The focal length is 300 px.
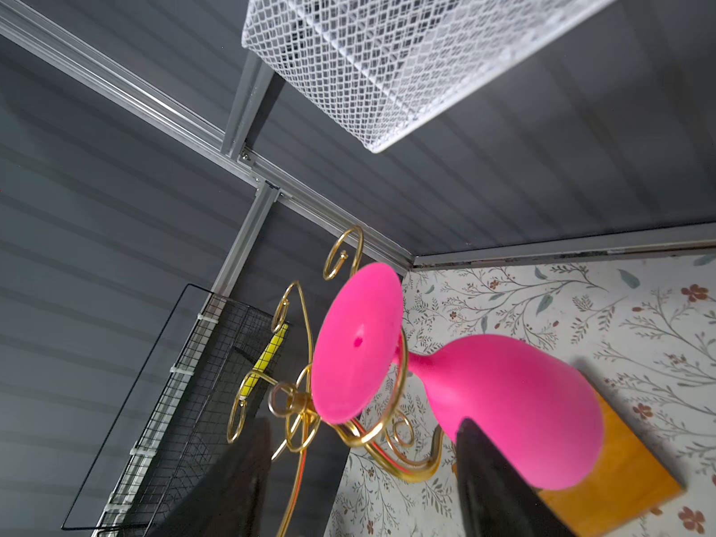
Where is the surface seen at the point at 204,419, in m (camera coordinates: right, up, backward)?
(-0.272, -0.251, -0.544)

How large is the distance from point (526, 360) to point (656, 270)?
0.293m

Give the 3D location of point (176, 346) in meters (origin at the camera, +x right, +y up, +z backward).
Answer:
(-0.321, -0.128, -0.543)

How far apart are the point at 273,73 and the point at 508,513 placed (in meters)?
0.400

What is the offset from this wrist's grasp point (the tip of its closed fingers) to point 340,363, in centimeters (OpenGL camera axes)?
(-1.2, 0.4, -5.7)

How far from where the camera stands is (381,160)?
1.501ft

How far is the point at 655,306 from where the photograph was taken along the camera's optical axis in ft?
1.064

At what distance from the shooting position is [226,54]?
0.381m

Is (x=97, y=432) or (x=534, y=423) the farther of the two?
(x=97, y=432)

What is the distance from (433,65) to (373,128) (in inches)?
2.38

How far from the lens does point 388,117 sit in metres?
0.184

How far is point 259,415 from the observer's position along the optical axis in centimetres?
60.9

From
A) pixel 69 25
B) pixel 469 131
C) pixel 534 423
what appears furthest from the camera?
pixel 69 25

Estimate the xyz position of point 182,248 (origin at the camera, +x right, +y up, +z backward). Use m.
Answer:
(-0.318, 0.034, -0.553)

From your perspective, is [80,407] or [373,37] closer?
[373,37]

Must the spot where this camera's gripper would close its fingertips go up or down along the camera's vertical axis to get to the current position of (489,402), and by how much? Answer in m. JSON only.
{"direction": "down", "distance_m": 0.019}

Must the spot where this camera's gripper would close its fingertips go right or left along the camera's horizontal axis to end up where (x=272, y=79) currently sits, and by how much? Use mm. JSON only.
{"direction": "left", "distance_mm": 113}

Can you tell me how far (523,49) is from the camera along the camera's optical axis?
0.119 m

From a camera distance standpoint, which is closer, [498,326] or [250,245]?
[498,326]

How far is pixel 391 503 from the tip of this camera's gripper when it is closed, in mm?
527

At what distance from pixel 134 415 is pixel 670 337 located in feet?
2.436

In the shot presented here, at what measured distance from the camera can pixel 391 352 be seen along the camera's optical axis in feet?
0.393

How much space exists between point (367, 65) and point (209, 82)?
39.6 cm

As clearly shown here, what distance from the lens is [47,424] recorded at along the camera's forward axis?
1.509 feet

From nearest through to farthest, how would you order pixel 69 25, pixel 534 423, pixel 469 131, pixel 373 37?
pixel 373 37 → pixel 534 423 → pixel 469 131 → pixel 69 25

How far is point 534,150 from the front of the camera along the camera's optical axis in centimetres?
33.5

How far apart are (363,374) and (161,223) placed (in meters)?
0.549
